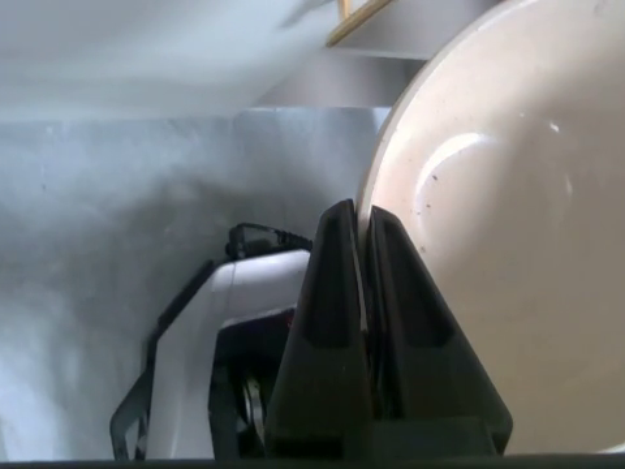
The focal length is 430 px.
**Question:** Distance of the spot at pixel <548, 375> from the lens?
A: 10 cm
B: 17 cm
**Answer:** B: 17 cm

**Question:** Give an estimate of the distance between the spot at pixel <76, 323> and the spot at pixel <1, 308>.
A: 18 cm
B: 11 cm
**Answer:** B: 11 cm

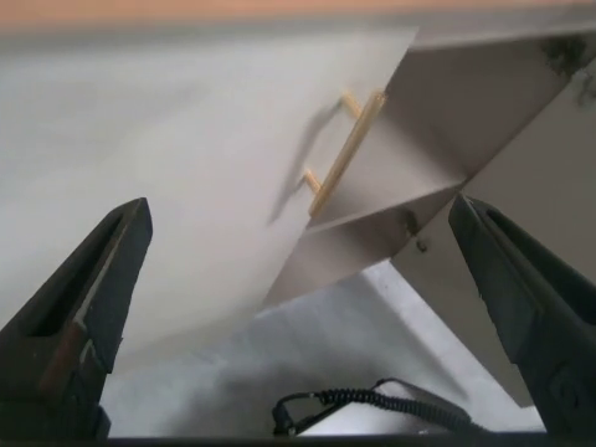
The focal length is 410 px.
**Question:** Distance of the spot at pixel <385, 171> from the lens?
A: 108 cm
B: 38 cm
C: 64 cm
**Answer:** C: 64 cm

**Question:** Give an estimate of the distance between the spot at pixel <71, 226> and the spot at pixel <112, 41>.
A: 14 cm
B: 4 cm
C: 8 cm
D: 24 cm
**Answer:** A: 14 cm

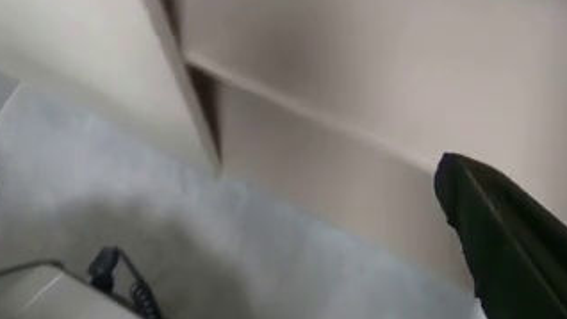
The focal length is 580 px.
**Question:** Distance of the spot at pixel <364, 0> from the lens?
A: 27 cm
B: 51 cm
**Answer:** B: 51 cm

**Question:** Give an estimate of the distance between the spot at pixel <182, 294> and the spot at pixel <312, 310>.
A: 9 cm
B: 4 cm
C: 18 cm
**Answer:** C: 18 cm

